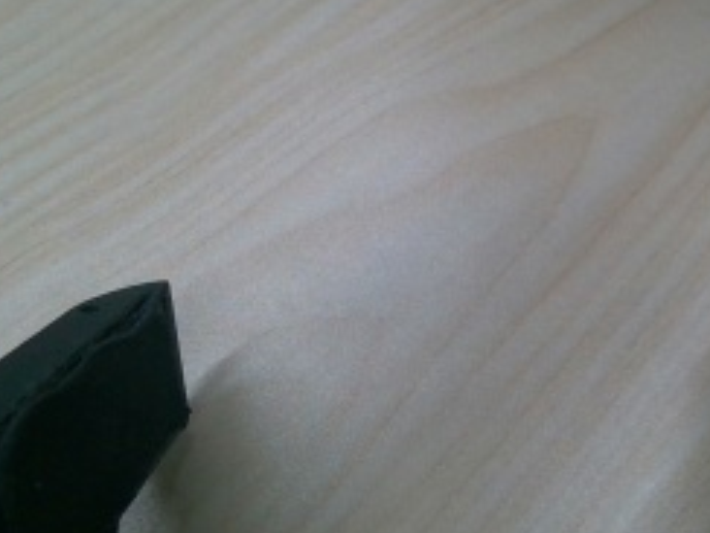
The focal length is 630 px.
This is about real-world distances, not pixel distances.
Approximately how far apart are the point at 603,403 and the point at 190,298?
6.9 cm

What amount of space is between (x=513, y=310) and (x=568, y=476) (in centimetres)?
2.7

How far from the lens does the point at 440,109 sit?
121 millimetres

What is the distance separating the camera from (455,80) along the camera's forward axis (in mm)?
124

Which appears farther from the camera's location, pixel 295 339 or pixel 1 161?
pixel 1 161

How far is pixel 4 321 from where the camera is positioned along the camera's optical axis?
11.0cm

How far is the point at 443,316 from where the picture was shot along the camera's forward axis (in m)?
0.10

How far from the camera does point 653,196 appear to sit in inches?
4.22

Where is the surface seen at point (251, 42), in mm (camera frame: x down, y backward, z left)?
(-46, -134, 21)

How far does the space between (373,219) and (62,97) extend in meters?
0.07

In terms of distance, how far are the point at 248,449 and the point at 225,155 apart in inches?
2.15

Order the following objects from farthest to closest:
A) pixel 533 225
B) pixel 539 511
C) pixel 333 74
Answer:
pixel 333 74, pixel 533 225, pixel 539 511

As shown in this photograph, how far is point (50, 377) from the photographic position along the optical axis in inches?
2.66

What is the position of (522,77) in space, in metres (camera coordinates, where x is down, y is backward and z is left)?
(-0.038, -0.123, -0.033)

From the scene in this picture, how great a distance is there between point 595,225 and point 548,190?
1.0 cm

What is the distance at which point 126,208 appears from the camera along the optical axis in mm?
118

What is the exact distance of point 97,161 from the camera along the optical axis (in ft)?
0.41

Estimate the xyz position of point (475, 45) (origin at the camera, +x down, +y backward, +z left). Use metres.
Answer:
(-0.045, -0.128, -0.025)

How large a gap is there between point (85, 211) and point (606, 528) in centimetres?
10.1

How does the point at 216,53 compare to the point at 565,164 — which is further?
the point at 216,53

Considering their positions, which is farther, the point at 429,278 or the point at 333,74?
the point at 333,74

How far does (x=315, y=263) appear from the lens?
10.9cm

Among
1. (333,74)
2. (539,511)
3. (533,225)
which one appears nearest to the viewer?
(539,511)
